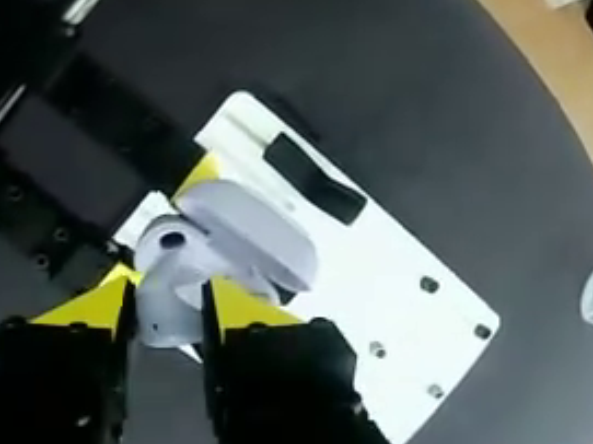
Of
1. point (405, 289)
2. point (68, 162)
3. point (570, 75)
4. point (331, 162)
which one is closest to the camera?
point (68, 162)

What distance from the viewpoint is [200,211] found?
0.426 ft

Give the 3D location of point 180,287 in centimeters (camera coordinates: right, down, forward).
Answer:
(-3.1, 1.9, 12.5)

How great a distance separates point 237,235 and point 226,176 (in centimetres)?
16.3

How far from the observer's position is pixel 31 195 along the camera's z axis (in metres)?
0.124

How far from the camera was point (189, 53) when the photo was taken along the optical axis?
27.7 centimetres

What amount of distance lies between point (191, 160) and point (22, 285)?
20.5 cm

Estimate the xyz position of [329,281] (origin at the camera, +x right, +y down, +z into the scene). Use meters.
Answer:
(0.023, 0.041, 0.320)

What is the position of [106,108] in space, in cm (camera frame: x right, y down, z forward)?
(-5.8, -3.4, 12.9)

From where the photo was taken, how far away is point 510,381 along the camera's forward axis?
0.403 meters

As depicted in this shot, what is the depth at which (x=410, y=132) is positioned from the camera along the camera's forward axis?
32.9cm

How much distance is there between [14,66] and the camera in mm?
109

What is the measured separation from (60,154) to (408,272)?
0.255 metres

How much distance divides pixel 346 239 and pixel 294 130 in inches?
3.26

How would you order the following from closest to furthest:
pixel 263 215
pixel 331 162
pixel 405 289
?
pixel 263 215 → pixel 331 162 → pixel 405 289

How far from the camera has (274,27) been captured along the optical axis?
11.44 inches

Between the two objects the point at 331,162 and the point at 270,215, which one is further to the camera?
the point at 331,162

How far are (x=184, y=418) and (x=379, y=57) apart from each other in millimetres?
294

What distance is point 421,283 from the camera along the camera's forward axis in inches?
13.44

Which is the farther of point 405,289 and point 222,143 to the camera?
point 405,289

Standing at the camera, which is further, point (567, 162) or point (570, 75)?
point (570, 75)

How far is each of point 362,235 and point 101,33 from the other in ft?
0.726

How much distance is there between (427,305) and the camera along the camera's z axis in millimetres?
347
